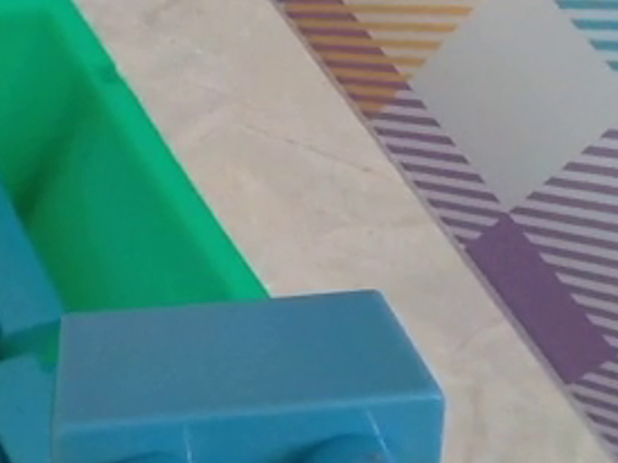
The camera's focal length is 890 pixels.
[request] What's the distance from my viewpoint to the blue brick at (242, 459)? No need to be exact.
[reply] About 3 in.
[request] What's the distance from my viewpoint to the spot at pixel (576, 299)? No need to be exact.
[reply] About 18 in.
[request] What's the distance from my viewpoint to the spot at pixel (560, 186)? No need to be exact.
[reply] About 17 in.
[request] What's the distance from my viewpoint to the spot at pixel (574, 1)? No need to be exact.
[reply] About 16 in.
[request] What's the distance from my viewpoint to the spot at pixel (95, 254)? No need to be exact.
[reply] About 10 in.
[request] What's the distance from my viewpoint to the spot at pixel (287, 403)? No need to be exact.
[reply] About 3 in.
